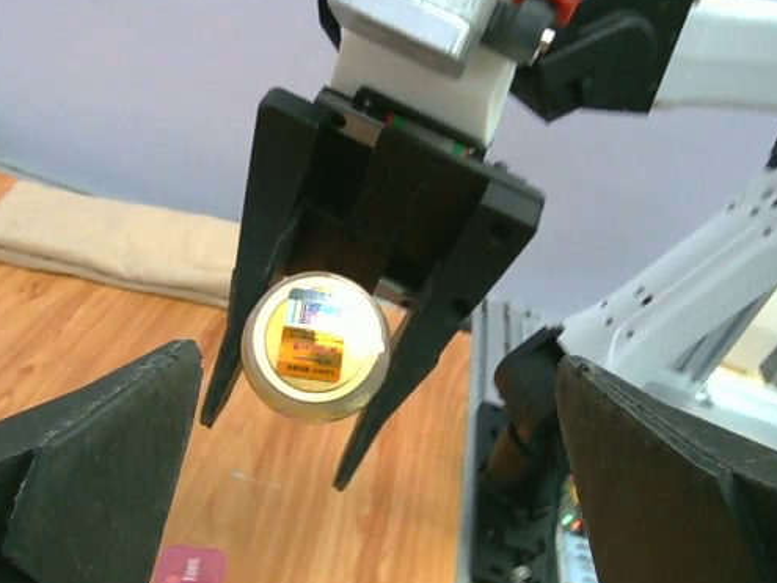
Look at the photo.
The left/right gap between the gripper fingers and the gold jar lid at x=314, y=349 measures 2 centimeters to the left.
